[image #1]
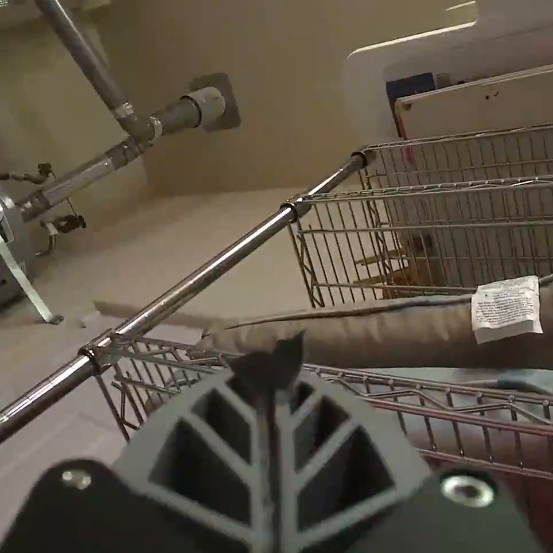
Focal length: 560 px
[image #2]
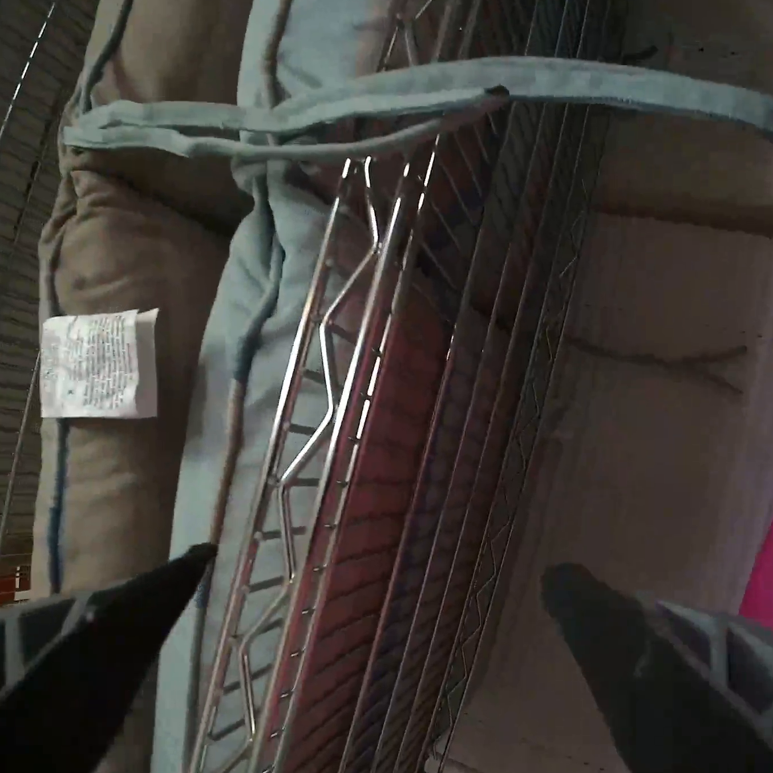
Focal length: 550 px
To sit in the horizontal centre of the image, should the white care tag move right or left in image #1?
left

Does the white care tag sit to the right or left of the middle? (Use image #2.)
left

